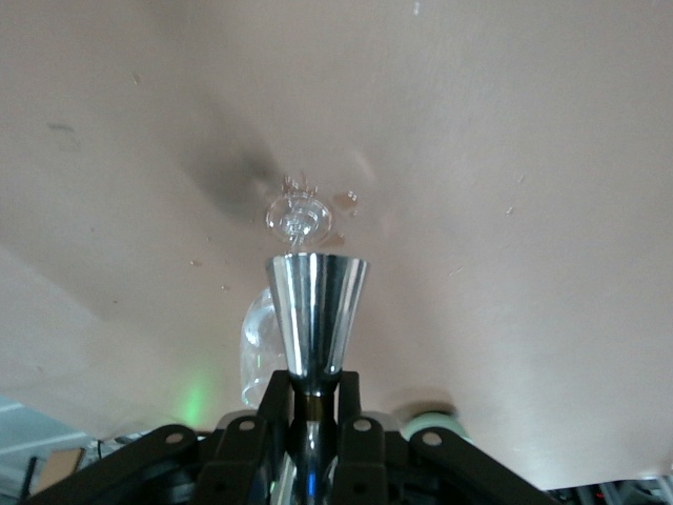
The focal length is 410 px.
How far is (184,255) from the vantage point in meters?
0.461

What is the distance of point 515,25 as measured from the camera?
0.297 metres

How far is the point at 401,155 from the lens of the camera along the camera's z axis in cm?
37.4

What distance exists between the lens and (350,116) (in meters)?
0.345

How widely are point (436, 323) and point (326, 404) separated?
1.457 feet

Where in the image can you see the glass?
[301, 220]

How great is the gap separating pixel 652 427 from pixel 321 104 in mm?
988

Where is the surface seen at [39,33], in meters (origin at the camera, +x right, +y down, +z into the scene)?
(-0.218, -0.162, 0.294)

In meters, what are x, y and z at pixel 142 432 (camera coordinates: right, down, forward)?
(-0.404, 0.360, 0.828)

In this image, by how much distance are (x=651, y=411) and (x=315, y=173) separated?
855mm

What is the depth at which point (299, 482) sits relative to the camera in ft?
0.447

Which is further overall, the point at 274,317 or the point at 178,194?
the point at 178,194

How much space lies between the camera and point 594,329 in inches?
23.18

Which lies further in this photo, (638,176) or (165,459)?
(638,176)

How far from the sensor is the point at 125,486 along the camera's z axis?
0.094 metres

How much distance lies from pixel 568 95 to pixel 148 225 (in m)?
0.415

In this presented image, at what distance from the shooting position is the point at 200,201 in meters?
0.407

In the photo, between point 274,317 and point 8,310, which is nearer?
point 274,317
